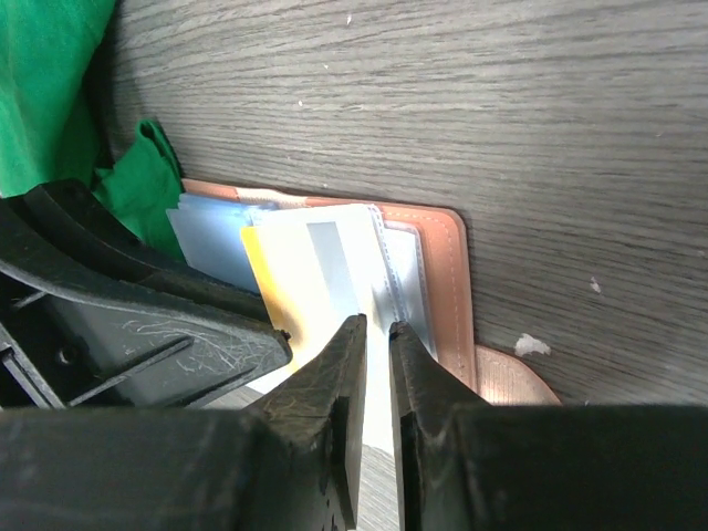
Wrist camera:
Depth ordering question: the spot at pixel (301, 345) in front of the spot at pixel (479, 205) relative to the camera? (yes/no)
no
Depth ordering question: the spot at pixel (334, 39) in front of the spot at pixel (9, 45) relative to the camera? (yes/no)
yes
Depth ordering question: the spot at pixel (189, 152) in front of the spot at pixel (587, 291) relative to the camera? (yes/no)
no
From the spot at pixel (334, 39), how far is the spot at pixel (479, 205)? [inches]
2.3
depth of the spot at pixel (347, 262)
[inches]
5.9
What's the 3D distance the spot at pixel (9, 45) to the spot at pixel (189, 152)? [inches]
3.1
